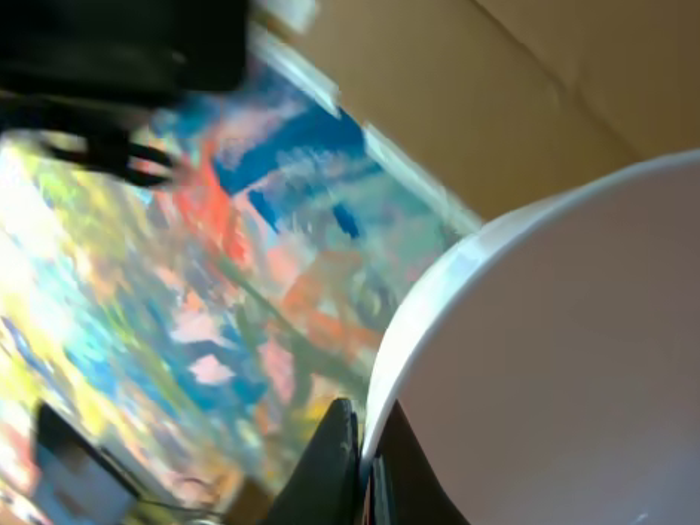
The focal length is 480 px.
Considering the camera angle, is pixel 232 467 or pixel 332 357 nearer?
pixel 332 357

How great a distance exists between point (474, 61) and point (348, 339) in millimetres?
553

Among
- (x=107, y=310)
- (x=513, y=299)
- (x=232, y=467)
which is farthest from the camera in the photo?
(x=232, y=467)

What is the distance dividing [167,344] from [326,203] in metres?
0.67

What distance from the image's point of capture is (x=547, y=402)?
0.411 ft

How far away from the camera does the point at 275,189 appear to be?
81.2 cm

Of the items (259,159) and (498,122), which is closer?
(498,122)

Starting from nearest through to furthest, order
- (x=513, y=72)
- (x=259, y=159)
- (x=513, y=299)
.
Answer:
(x=513, y=299), (x=513, y=72), (x=259, y=159)

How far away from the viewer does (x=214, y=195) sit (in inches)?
34.60

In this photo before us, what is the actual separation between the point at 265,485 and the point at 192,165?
3.274 feet

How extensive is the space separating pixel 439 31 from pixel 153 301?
2.870ft

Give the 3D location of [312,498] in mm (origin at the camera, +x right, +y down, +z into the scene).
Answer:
(-5, 31, 63)

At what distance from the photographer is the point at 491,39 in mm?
555

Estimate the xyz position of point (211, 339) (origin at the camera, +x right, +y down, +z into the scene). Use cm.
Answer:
(-31.8, 17.8, 111.8)

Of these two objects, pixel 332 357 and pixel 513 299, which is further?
pixel 332 357

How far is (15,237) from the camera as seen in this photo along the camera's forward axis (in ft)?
4.02

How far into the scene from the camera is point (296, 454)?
1.24 m

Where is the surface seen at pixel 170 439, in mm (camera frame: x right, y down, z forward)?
(-565, 556, 1522)

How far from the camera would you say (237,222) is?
890 mm

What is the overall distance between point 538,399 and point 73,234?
1211 millimetres

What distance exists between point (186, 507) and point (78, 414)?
589mm

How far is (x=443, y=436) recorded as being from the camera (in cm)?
12.1

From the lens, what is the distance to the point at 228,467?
1457mm
